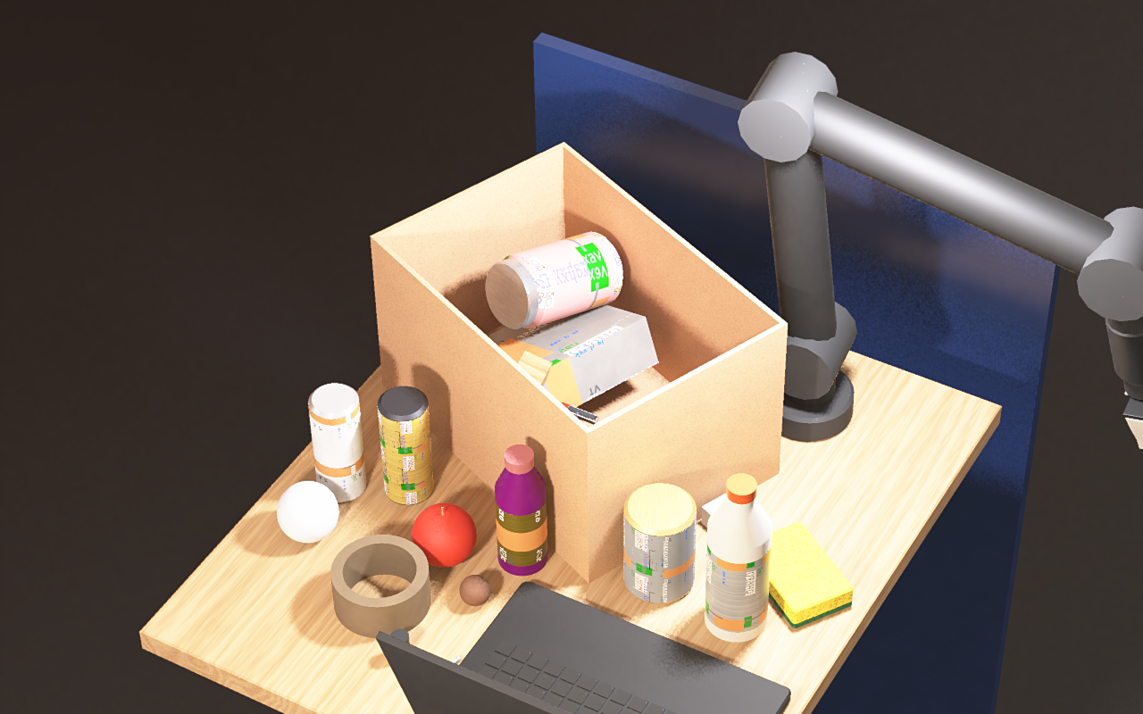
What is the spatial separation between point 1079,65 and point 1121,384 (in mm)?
839

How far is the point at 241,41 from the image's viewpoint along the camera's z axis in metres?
5.02

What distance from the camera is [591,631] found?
2.77 m

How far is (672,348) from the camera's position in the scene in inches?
118.40

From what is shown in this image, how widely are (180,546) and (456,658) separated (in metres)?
1.42

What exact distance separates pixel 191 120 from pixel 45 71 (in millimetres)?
318

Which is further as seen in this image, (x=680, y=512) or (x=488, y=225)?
(x=488, y=225)

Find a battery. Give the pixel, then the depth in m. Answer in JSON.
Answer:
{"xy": [582, 414], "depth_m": 2.901}

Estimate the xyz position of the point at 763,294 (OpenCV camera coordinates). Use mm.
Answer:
(228, -75, 3236)

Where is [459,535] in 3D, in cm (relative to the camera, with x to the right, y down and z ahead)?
(-11.6, 18.4, 281.3)

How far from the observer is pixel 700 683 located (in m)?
2.72

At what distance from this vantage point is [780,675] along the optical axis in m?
2.74

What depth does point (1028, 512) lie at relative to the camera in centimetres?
412.4

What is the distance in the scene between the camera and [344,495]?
2.91 meters

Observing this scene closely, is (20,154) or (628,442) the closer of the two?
(628,442)

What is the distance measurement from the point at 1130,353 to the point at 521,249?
719 millimetres

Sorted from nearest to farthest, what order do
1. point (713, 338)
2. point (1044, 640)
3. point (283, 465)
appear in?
point (713, 338) < point (1044, 640) < point (283, 465)

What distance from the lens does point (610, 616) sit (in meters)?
2.78
